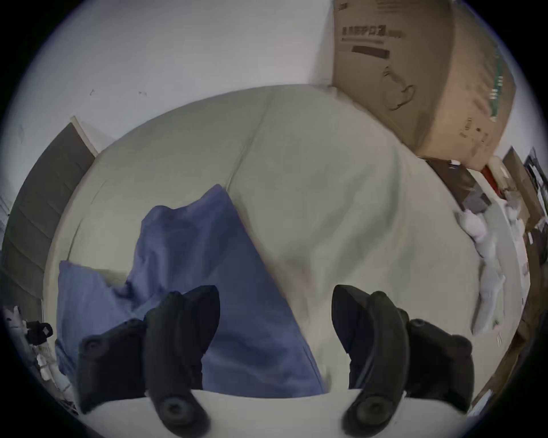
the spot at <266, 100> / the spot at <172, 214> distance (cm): 45
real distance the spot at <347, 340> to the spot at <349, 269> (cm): 9
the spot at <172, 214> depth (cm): 18
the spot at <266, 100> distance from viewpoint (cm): 42
